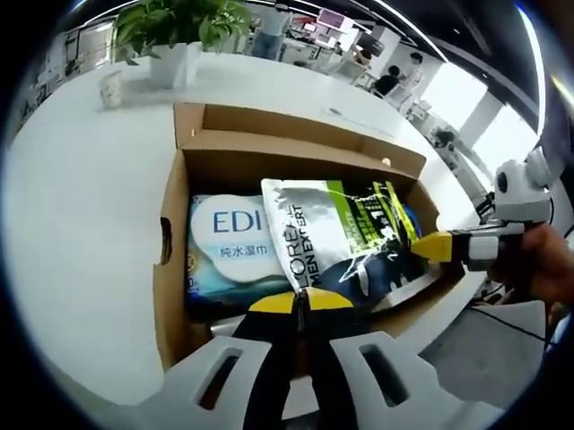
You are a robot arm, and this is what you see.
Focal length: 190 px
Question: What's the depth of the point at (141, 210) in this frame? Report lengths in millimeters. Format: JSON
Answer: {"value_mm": 168}

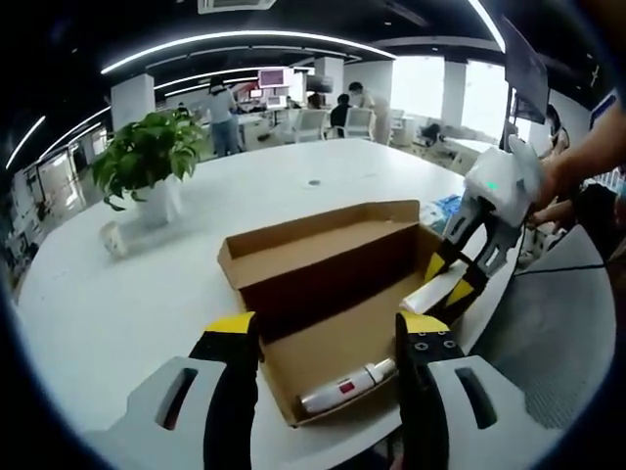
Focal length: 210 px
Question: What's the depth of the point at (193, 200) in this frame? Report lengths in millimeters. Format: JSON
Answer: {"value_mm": 573}

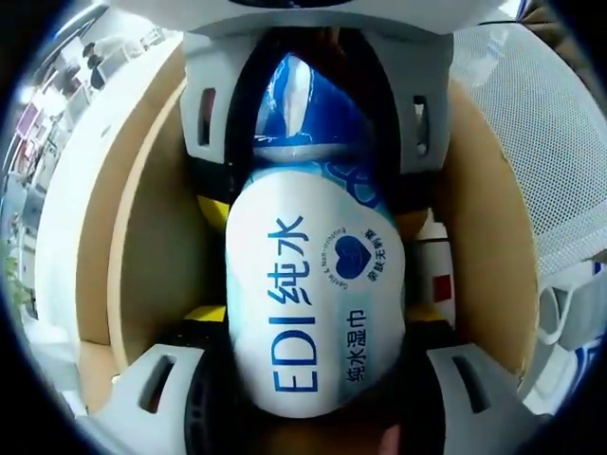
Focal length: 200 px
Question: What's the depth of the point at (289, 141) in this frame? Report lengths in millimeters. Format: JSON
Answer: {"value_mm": 94}

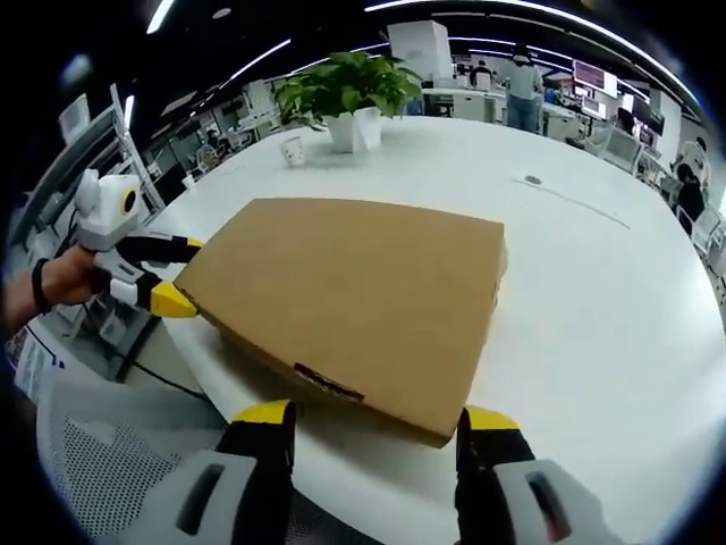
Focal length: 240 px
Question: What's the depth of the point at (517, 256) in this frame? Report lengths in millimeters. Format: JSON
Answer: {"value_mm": 256}

